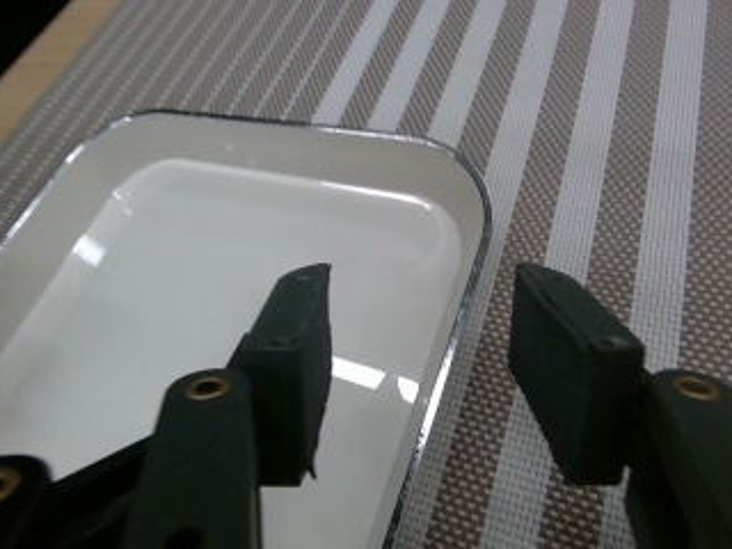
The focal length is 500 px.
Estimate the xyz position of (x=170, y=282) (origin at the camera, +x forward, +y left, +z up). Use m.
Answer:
(0.161, 0.062, -0.003)

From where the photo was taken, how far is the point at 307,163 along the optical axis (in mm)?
167

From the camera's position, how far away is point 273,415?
0.072 meters

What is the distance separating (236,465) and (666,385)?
0.183 feet

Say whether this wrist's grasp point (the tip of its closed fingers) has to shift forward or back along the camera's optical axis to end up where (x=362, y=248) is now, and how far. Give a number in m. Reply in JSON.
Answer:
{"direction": "forward", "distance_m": 0.037}

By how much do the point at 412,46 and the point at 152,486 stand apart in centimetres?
17.9

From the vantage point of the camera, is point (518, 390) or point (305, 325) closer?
point (305, 325)

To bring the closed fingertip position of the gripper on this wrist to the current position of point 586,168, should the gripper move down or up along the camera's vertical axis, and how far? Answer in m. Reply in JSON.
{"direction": "up", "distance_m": 0.038}

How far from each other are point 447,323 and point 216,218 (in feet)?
0.288

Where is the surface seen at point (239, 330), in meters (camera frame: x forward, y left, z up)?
(0.146, 0.037, -0.016)

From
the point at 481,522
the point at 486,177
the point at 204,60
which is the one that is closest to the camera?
the point at 481,522

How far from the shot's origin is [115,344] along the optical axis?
0.508ft

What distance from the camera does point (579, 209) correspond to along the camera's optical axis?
137mm

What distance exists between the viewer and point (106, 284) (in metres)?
0.168

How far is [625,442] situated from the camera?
0.071m

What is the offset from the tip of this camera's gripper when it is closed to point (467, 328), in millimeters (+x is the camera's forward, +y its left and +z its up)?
(16, -14, -7)

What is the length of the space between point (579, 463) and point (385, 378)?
0.061 meters

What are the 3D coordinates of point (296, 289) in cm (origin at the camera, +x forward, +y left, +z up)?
(8.7, 1.2, -0.3)

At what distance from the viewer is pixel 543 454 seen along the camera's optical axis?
0.110 m

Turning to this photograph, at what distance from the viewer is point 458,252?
0.140 m

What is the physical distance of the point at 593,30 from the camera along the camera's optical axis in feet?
0.555

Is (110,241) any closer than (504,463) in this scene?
No

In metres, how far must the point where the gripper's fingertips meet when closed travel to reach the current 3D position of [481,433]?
0.034

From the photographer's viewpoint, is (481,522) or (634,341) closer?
(634,341)

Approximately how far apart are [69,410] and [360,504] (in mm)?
92

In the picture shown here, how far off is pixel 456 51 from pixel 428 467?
0.474 feet

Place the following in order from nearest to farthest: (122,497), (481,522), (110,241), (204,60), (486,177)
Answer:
(122,497) → (481,522) → (486,177) → (110,241) → (204,60)
